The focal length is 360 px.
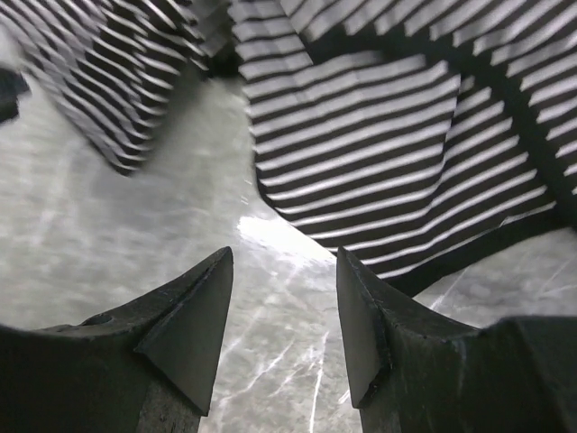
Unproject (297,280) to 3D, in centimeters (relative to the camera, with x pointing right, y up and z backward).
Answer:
(0.2, -4.3, -23.3)

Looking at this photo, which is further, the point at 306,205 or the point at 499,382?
the point at 306,205

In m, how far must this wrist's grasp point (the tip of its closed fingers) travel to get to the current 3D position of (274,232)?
0.09

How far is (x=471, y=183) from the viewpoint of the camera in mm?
190

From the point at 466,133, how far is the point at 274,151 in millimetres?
103

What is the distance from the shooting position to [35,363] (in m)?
0.04

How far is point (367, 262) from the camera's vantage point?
20.9 centimetres

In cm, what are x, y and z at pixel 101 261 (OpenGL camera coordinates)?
(-16.1, -3.8, -29.2)

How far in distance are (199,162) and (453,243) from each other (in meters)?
0.17

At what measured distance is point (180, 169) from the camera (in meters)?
0.25

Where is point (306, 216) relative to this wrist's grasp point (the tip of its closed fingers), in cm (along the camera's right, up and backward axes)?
(1.2, 1.7, -5.7)

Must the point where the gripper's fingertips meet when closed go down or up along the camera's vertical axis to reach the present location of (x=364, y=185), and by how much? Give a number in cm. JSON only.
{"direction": "up", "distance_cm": 3.4}

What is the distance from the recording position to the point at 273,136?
7.65 inches

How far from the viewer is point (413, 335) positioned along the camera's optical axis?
0.199 ft

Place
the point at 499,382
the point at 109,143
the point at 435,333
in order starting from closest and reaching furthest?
the point at 499,382, the point at 435,333, the point at 109,143

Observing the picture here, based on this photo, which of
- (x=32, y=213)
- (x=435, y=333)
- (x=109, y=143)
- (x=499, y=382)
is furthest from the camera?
(x=32, y=213)

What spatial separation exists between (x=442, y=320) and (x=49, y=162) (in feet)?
1.10

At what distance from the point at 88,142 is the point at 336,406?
0.886 ft

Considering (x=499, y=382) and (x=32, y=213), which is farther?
(x=32, y=213)

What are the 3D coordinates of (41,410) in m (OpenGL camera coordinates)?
(-0.033, -0.025, -0.045)

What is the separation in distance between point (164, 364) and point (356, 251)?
14.7cm

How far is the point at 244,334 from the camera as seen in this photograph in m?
0.25

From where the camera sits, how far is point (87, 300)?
11.97 inches

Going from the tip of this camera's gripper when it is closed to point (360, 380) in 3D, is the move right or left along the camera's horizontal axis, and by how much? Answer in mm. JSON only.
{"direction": "right", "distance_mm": 22}

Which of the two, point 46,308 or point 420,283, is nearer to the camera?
point 420,283

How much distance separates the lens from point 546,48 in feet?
0.55

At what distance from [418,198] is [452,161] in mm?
27
